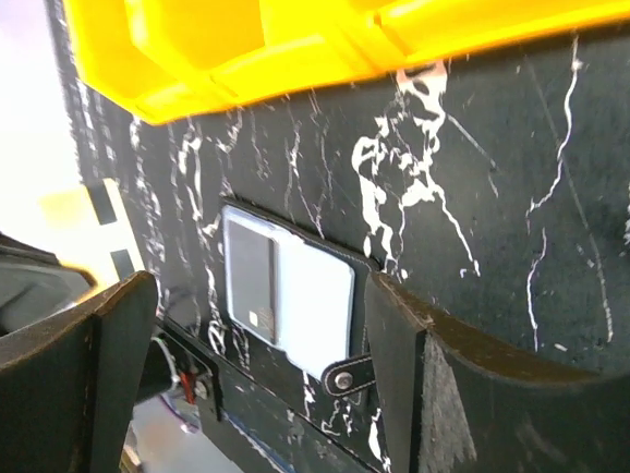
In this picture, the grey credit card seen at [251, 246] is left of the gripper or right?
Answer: left
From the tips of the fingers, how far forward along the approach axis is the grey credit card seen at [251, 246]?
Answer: 124 millimeters
